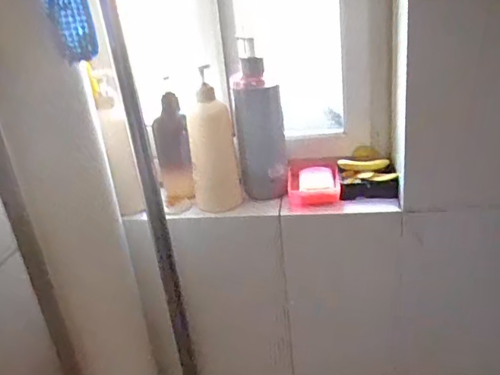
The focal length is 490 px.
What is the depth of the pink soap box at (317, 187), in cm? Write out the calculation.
Edges: (287, 187), (341, 187)
Physical size ≈ 8.2 cm
Size in the image = 341 − 287 = 54 px
Distance from the camera = focal length × physical size / size in the image = 490 × 8.2 / 54 = 74.4 cm
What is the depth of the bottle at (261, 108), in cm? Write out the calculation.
Edges: (249, 38), (267, 199)
Physical size ≈ 24.2 cm
Size in the image = √((267 − 249)² + (199 − 38)²) = 162 px
Distance from the camera = focal length × physical size / size in the image = 490 × 24.2 / 162 = 73.2 cm
